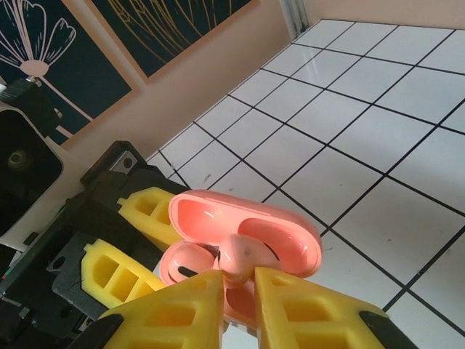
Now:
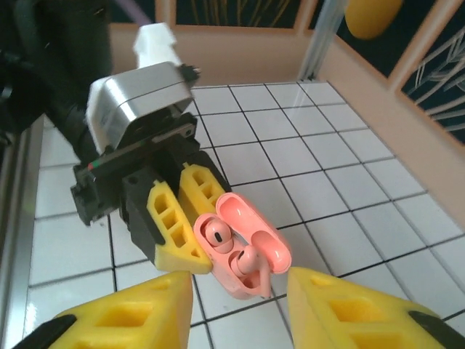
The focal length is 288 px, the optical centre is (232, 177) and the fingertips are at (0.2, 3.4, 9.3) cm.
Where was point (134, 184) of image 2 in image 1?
[61, 266]
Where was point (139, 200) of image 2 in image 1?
[69, 284]
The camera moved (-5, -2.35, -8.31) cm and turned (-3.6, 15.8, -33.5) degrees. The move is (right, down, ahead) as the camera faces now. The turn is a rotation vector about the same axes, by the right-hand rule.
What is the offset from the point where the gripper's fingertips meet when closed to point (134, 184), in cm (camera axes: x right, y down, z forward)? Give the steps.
Same point in image 1: (61, 266)
Lens distortion: small
Without the rotation = (61, 266) rotated by (3.6, -15.8, 33.5) degrees = (-89, 105)
Parallax in x = -89 - 134 = -223 px
Pixels from centre = -89 - 232 = -321 px
Depth = (focal length · move right - pixels from centre · move ahead) / parallax = (288 · (-5) - (-321) · (-8.31)) / (-223) = (-1440 - 2667.51) / (-223) = -4107.51 / (-223) = 18.4 cm
Right of the camera = (x - centre x) · depth / focal length = (134 - 232) · 18.4 / 288 = -6.3 cm
Down from the camera = (y - centre y) · depth / focal length = (184 - 177) · 18.4 / 288 = 0.4 cm
From the fingertips = (right, down, depth) - fingertips = (-6.3, 0.4, 18.4) - (0.2, 3.4, 9.3) = (-6.5, -3.0, 9.1) cm
Between the fingers? no
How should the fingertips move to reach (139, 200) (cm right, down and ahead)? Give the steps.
Same point in image 1: (69, 284)
Lens distortion: small
Without the rotation = (69, 284) rotated by (3.6, -15.8, 33.5) degrees = (-91, 130)
Parallax in x = -91 - 139 = -230 px
Pixels from centre = -91 - 232 = -323 px
Depth = (focal length · move right - pixels from centre · move ahead) / parallax = (288 · (-5) - (-323) · (-8.31)) / (-230) = (-1440 - 2684.13) / (-230) = -4124.13 / (-230) = 17.9 cm
Right of the camera = (x - centre x) · depth / focal length = (139 - 232) · 17.9 / 288 = -5.8 cm
Down from the camera = (y - centre y) · depth / focal length = (200 - 177) · 17.9 / 288 = 1.4 cm
From the fingertips = (right, down, depth) - fingertips = (-5.8, 1.4, 17.9) - (0.2, 3.4, 9.3) = (-6.0, -2.0, 8.6) cm
Between the fingers? no
